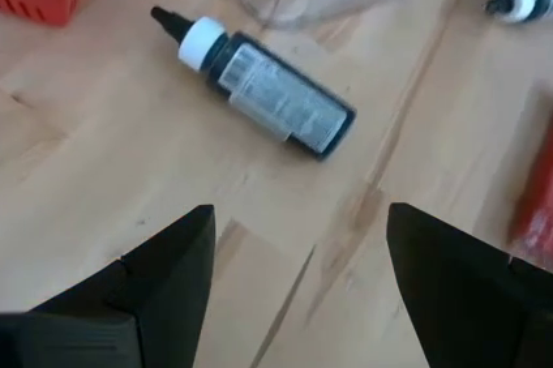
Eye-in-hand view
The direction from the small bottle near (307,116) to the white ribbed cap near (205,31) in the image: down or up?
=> up
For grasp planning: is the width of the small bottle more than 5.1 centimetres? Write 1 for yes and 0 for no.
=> 0
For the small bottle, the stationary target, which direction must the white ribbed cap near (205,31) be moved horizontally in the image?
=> right
